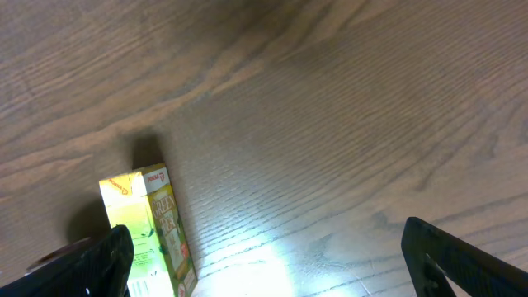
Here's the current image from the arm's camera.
<question>how should u move the fingers to reach the barcode at (140, 283) (side, height, depth)</question>
<answer>10.3cm to the left, 12.8cm down and 8.5cm forward</answer>
<question>Is the juice carton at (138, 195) beyond where the jaws end up after a 5cm advance along their pointing direction? (yes/no)</question>
<answer>yes</answer>
<question>How far do I need to slide sideways to line up with the juice carton?</question>
<answer>10.3cm to the left</answer>
